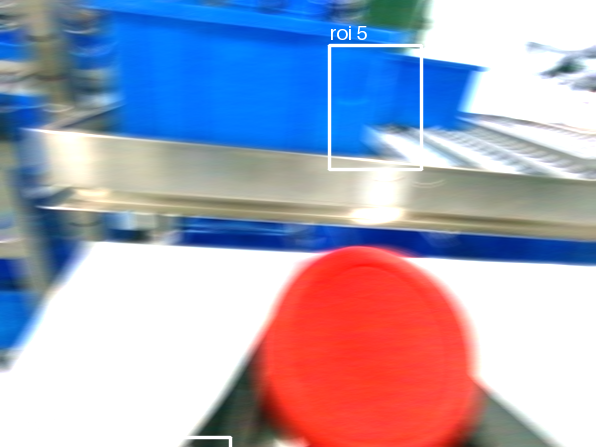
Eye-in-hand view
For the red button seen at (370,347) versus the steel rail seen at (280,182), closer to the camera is the red button.
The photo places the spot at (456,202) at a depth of 55.3cm.
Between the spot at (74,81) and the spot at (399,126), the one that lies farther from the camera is the spot at (399,126).
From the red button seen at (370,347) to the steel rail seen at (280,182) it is 43.3cm.
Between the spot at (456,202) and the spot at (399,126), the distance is 55.2cm.
